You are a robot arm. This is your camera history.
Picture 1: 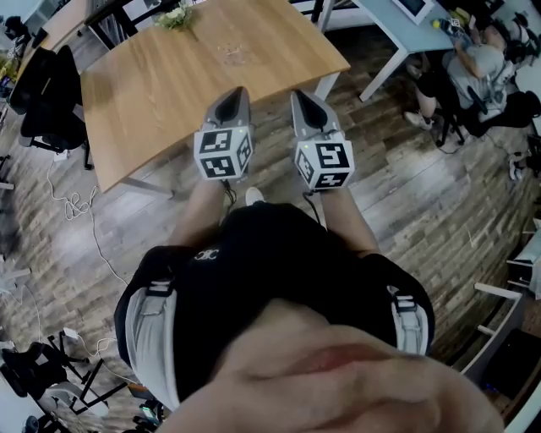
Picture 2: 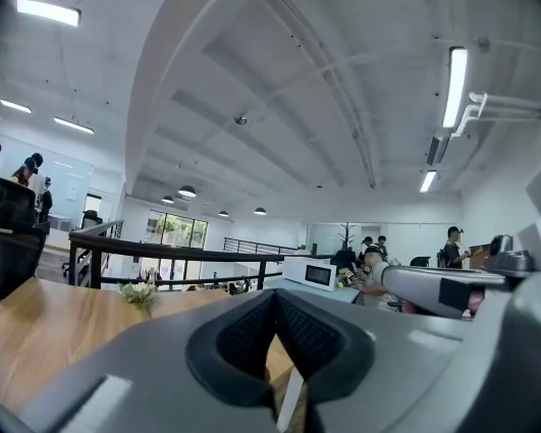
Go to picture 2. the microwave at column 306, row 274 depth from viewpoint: 1.52 m.
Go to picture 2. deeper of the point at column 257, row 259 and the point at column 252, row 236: The point at column 252, row 236.
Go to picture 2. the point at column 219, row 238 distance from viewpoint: 7.51 m.
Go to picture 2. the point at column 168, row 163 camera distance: 4.84 m.
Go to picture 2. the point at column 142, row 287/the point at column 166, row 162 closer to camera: The point at column 142, row 287.
